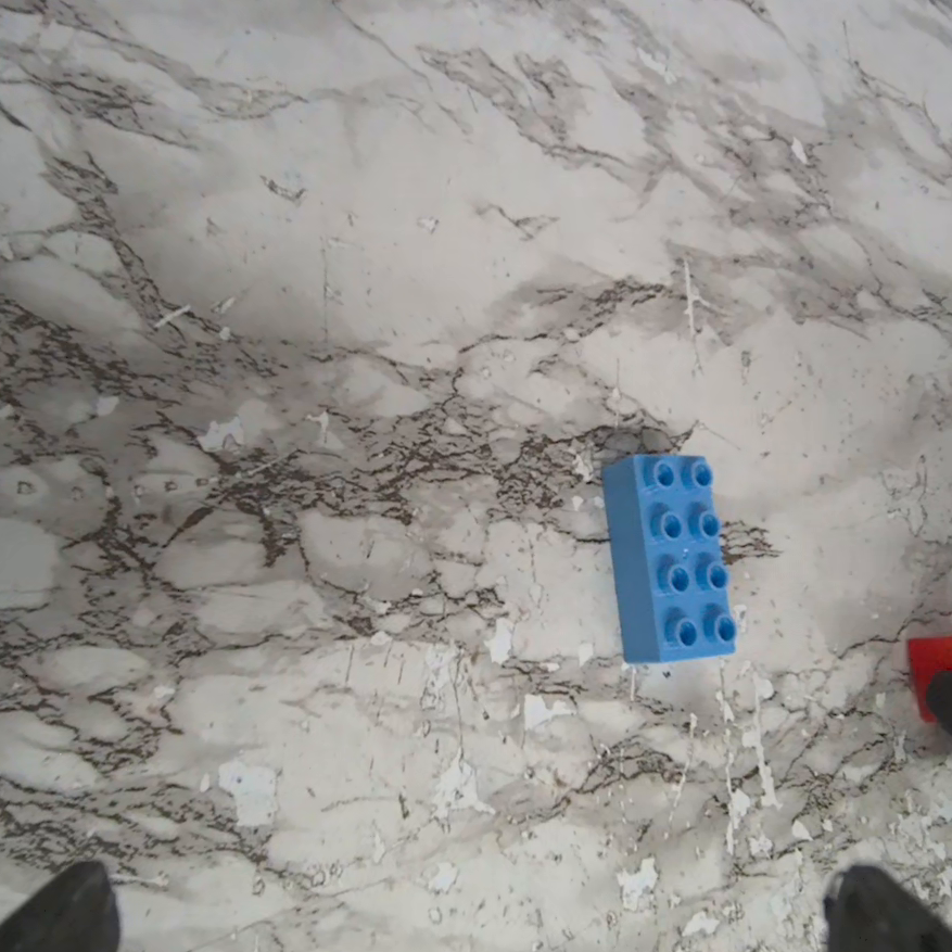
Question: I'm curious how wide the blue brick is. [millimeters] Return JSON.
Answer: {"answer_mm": 36}

